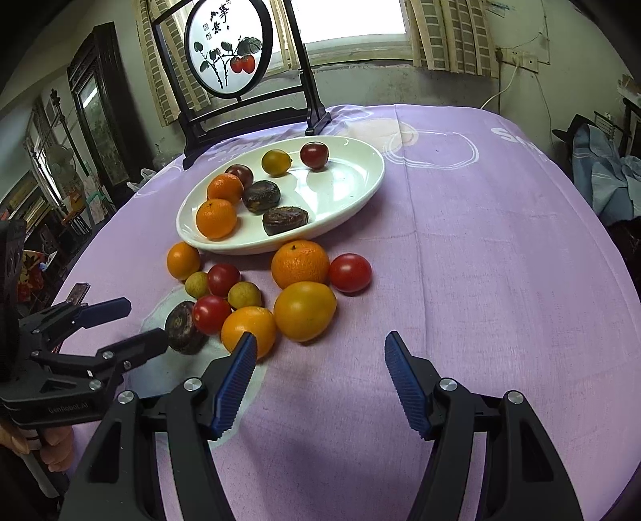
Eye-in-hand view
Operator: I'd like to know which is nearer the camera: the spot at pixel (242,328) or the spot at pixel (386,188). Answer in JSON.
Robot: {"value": "spot at pixel (242,328)"}
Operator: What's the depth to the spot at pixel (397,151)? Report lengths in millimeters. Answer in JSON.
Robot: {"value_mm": 314}
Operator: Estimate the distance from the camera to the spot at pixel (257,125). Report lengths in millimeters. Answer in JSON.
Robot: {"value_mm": 483}
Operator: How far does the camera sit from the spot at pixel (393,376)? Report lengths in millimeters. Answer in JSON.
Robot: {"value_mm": 103}
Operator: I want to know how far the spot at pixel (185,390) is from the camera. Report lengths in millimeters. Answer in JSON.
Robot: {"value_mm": 69}
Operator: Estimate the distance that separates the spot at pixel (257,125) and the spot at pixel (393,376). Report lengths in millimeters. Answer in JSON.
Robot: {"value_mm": 573}
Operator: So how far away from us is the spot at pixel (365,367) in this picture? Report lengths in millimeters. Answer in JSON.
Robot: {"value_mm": 143}
